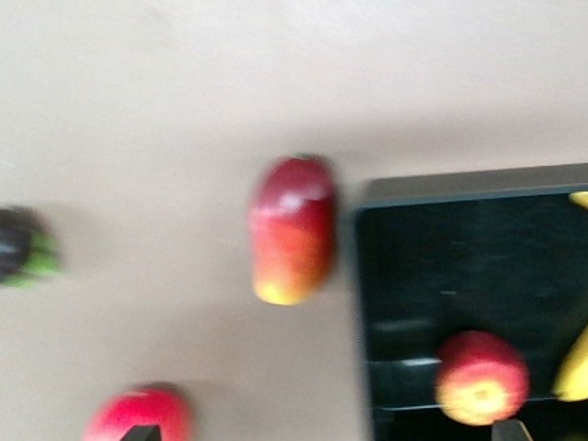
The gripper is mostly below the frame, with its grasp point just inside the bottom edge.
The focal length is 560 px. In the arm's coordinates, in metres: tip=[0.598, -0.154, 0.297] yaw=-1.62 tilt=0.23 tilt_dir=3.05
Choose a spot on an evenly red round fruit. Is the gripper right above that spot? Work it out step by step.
Evenly red round fruit: at (141, 405)
Spot straight below the gripper: (352, 216)
Offset right in the image ≈ -0.183 m
Offset up in the image ≈ -0.178 m
Image right, in the arm's axes = (cos(yaw), sin(yaw)) = (cos(-1.62), sin(-1.62)) = (-0.049, -0.999)
Image up, in the arm's axes = (-sin(yaw), cos(yaw)) = (0.999, -0.049)
Move = offset right × image right + offset up × image up = -0.183 × (-0.049, -0.999) + (-0.178) × (0.999, -0.049) = (-0.169, 0.192) m
New position = tip + move = (0.598, -0.154) + (-0.169, 0.192) = (0.429, 0.038) m
Length of the move = √((-0.169)² + 0.192²) = 0.256 m
Lined up (within 0.02 m)? 0.256 ≥ 0.02, so no
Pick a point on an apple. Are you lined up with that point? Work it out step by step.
Apple: at (482, 379)
Spot straight below the gripper: (352, 216)
Offset right in the image ≈ 0.098 m
Offset up in the image ≈ -0.148 m
Image right, in the arm's axes = (cos(yaw), sin(yaw)) = (cos(-1.62), sin(-1.62)) = (-0.049, -0.999)
Image up, in the arm's axes = (-sin(yaw), cos(yaw)) = (0.999, -0.049)
Move = offset right × image right + offset up × image up = 0.098 × (-0.049, -0.999) + (-0.148) × (0.999, -0.049) = (-0.153, -0.091) m
New position = tip + move = (0.598, -0.154) + (-0.153, -0.091) = (0.445, -0.245) m
Length of the move = √((-0.153)² + (-0.091)²) = 0.178 m
Lined up (within 0.02 m)? 0.178 ≥ 0.02, so no
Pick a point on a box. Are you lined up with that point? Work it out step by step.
Box: at (495, 252)
Spot straight below the gripper: (352, 216)
Offset right in the image ≈ 0.116 m
Offset up in the image ≈ -0.063 m
Image right, in the arm's axes = (cos(yaw), sin(yaw)) = (cos(-1.62), sin(-1.62)) = (-0.049, -0.999)
Image up, in the arm's axes = (-sin(yaw), cos(yaw)) = (0.999, -0.049)
Move = offset right × image right + offset up × image up = 0.116 × (-0.049, -0.999) + (-0.063) × (0.999, -0.049) = (-0.069, -0.113) m
New position = tip + move = (0.598, -0.154) + (-0.069, -0.113) = (0.529, -0.267) m
Length of the move = √((-0.069)² + (-0.113)²) = 0.132 m
Lined up (within 0.02 m)? 0.132 ≥ 0.02, so no
